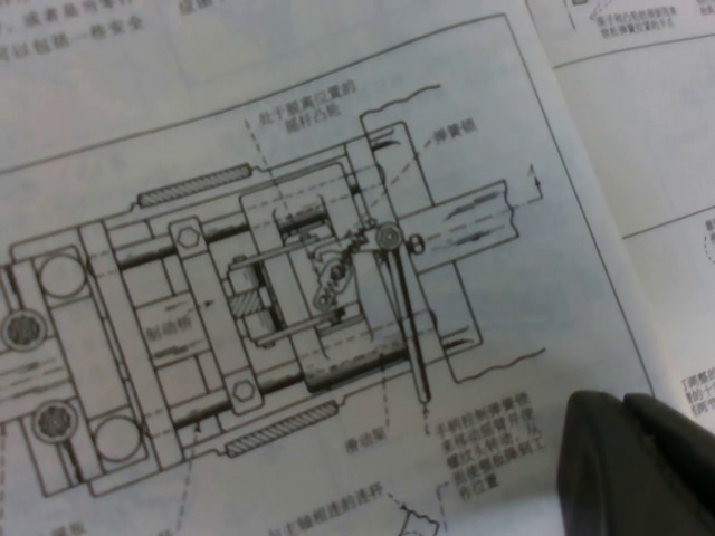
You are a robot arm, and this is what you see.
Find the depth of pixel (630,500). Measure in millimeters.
78
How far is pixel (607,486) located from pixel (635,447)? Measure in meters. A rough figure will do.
0.01
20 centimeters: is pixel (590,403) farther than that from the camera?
no
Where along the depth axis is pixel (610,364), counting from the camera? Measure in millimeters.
133
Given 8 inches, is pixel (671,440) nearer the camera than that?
yes
